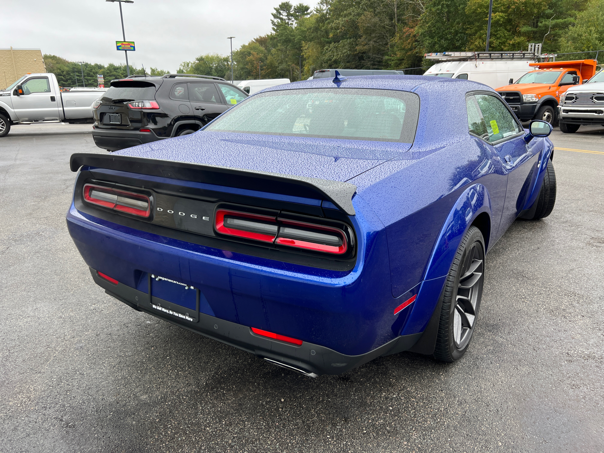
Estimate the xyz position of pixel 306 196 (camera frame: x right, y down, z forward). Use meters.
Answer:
(0.02, -0.11, 1.60)

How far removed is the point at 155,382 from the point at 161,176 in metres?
1.11

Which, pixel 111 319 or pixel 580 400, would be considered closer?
pixel 580 400

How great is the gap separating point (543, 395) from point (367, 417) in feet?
3.00

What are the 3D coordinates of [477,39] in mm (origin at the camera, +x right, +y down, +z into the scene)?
(15558, -16527, 38344)

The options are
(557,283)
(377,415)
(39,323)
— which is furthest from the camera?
(557,283)

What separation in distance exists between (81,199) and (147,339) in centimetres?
94

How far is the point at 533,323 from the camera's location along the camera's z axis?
9.41 feet

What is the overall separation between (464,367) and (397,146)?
128 cm

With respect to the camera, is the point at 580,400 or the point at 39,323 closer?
the point at 580,400

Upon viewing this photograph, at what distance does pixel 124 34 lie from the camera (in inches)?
1222

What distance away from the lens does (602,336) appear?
270 centimetres

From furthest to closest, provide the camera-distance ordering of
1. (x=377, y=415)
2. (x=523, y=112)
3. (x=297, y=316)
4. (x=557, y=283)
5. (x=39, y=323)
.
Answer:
(x=523, y=112), (x=557, y=283), (x=39, y=323), (x=377, y=415), (x=297, y=316)

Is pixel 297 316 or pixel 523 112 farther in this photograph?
pixel 523 112

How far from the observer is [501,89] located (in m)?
15.1

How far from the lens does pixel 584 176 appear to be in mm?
7523

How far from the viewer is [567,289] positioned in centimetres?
335

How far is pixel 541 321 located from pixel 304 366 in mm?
1952

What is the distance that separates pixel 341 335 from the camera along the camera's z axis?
165 cm

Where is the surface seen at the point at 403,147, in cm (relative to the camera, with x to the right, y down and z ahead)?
(52, -41, 223)

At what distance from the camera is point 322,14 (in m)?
66.1

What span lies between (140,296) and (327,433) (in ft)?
3.59

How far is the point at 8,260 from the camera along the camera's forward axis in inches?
156
